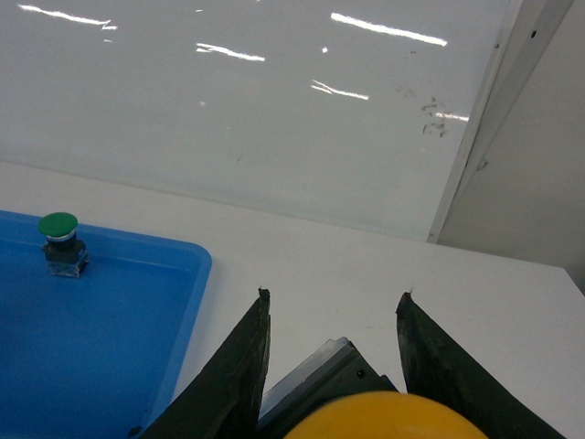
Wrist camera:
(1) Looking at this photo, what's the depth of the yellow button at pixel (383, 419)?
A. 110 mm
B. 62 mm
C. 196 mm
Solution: B
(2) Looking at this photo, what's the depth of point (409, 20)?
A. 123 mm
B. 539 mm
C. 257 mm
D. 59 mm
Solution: B
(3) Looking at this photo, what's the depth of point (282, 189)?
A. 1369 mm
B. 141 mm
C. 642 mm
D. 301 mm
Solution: C
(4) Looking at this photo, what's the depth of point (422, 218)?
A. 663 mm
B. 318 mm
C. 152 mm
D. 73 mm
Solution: A
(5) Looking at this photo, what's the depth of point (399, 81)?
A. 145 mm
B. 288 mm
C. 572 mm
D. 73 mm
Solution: C
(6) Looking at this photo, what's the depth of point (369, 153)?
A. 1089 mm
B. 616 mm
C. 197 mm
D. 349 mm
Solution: B
